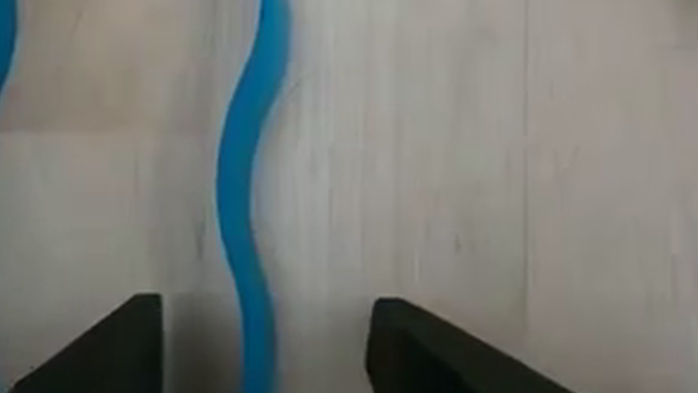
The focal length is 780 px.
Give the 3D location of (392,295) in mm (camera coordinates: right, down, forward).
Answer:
(5, 12, 100)

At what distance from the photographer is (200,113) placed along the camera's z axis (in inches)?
4.10

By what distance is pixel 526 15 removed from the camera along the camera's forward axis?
0.102 meters

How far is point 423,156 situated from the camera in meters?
0.101

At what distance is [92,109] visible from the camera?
105 mm

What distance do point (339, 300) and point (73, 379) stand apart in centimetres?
3.7

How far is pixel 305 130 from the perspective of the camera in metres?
0.102

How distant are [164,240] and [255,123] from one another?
0.066 feet

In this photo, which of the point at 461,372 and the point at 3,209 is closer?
the point at 461,372

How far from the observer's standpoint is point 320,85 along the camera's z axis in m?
0.103

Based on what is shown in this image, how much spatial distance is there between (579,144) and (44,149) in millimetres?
70

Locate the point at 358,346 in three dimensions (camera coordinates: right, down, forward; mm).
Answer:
(1, 19, 100)

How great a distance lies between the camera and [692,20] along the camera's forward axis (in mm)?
101

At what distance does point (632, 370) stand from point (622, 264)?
12mm

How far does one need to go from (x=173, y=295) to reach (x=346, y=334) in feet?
0.076

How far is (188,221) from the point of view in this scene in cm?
10.3

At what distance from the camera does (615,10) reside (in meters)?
0.101

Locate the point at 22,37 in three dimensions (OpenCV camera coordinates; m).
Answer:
(-0.048, -0.024, 0.107)
